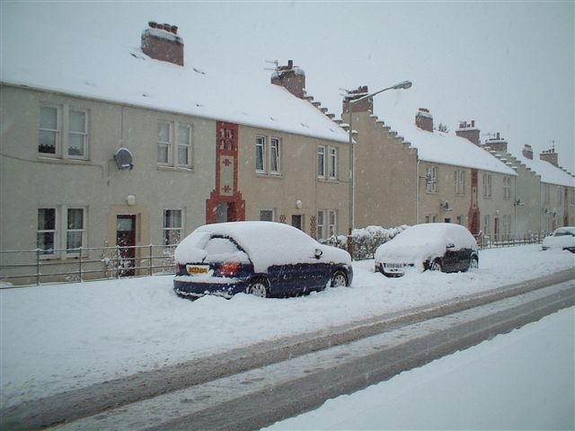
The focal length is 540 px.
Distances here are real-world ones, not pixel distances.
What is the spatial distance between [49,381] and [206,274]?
15.9ft

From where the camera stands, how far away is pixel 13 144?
1608cm

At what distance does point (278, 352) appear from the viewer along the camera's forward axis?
8.23 metres

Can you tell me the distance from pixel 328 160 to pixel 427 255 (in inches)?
464

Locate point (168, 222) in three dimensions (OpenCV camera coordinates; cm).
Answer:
(-454, 26, 2048)

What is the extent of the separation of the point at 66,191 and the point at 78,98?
311 centimetres

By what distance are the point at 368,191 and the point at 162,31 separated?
17814 millimetres

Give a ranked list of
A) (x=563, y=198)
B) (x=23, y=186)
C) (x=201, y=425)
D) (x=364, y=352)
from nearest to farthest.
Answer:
1. (x=201, y=425)
2. (x=364, y=352)
3. (x=23, y=186)
4. (x=563, y=198)

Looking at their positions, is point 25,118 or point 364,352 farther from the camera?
point 25,118

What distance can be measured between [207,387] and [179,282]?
535cm

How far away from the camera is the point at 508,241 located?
4025cm

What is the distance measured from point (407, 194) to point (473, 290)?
19.9 meters

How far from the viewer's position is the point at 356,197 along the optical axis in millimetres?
35688

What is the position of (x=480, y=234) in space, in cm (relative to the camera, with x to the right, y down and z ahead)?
(1301, 130, 3625)

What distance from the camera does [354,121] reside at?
36625 millimetres

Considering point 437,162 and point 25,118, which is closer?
point 25,118

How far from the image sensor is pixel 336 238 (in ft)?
74.7

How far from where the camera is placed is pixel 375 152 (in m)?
35.9

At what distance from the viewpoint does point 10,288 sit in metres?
13.3

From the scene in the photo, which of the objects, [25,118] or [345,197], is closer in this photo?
[25,118]

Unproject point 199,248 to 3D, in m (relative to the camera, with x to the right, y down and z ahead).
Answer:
(-1.91, 0.71, 11.57)

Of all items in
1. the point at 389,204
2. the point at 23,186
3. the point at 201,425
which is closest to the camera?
the point at 201,425

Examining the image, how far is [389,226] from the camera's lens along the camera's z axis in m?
35.1
